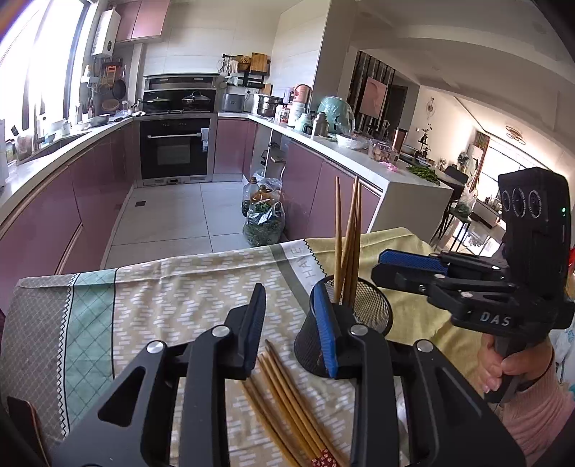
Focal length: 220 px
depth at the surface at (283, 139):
1.556 m
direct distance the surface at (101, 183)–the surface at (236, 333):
1.620 m
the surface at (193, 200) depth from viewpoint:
1.970 m
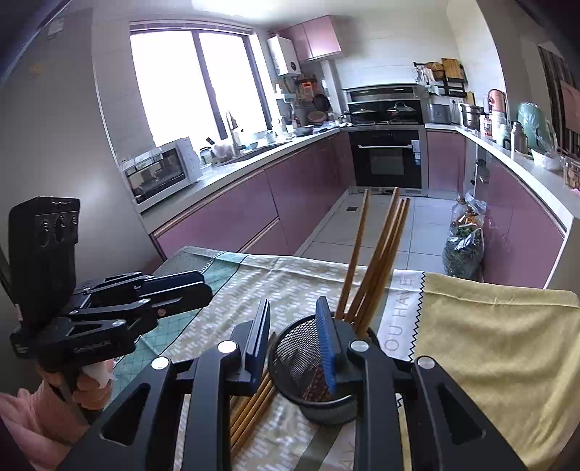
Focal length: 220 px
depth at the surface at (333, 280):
0.359 m
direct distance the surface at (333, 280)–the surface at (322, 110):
2.752 m
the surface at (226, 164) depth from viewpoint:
1.462 m
